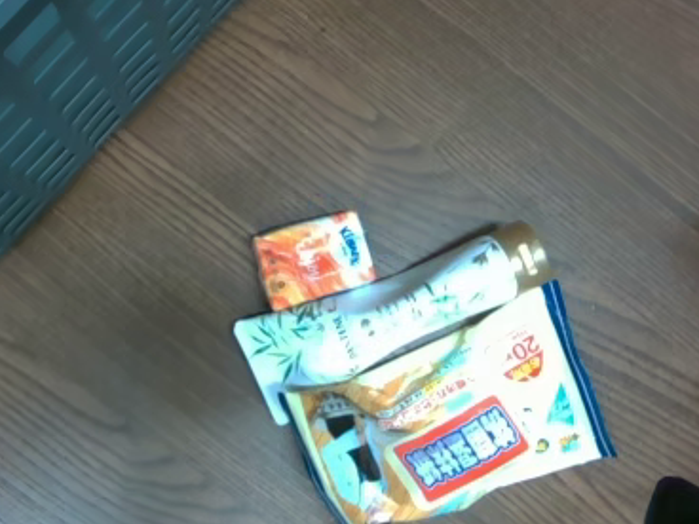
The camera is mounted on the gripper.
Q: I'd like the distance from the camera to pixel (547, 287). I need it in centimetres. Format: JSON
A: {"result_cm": 44.6}
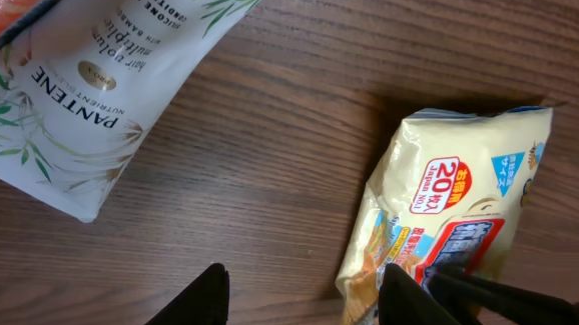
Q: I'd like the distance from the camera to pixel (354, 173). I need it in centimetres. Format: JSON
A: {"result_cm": 21.5}
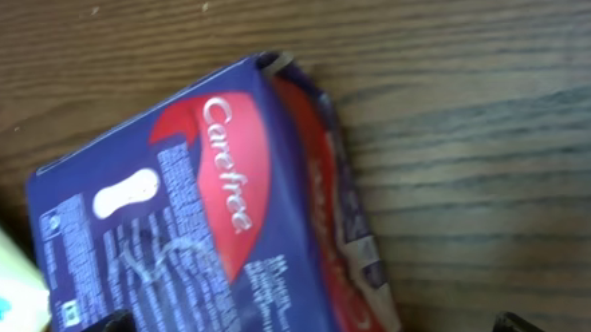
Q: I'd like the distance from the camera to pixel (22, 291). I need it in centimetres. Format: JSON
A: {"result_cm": 22.4}
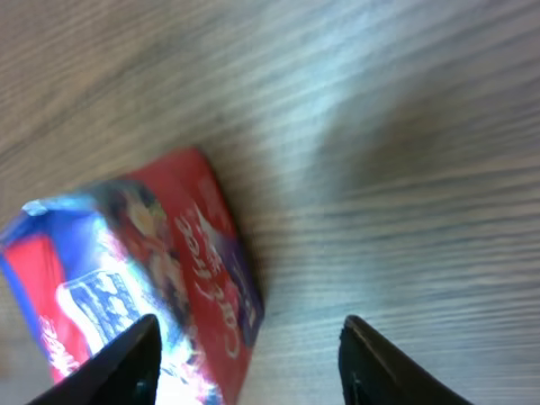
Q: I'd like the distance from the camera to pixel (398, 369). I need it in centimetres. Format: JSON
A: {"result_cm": 6.6}
